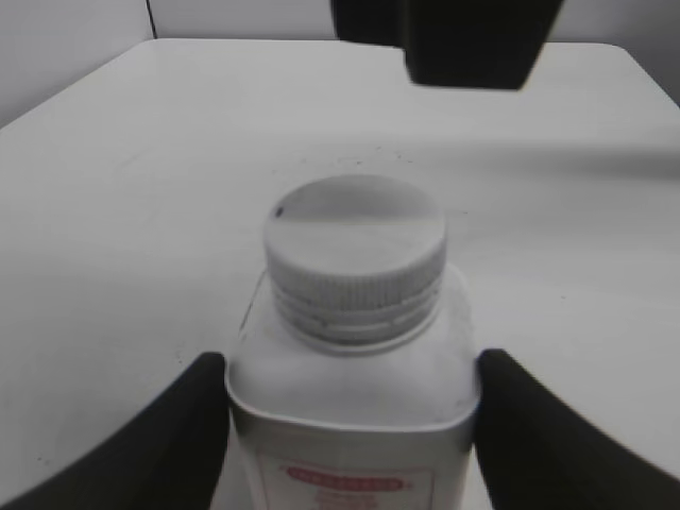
1. Which one is farther, camera-wise: the surface at [667, 216] or the surface at [380, 440]?
The surface at [667, 216]
2. Which one is farther, camera-wise: the surface at [519, 289] or the surface at [525, 201]?
The surface at [525, 201]
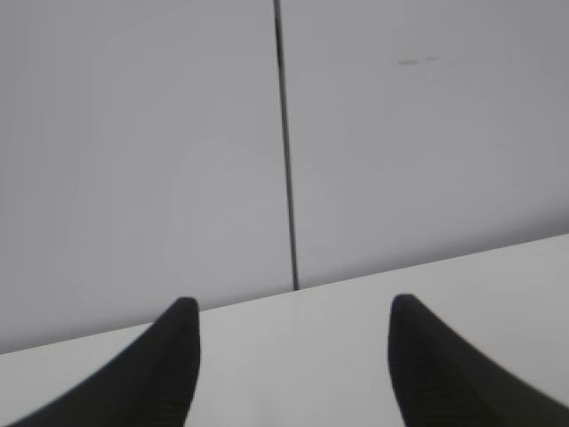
3. Which one is farther, camera-wise: the surface at [135, 277] or the surface at [169, 67]?
The surface at [135, 277]
4. Which one is farther, camera-wise: the surface at [45, 274] or the surface at [170, 336]?
The surface at [45, 274]
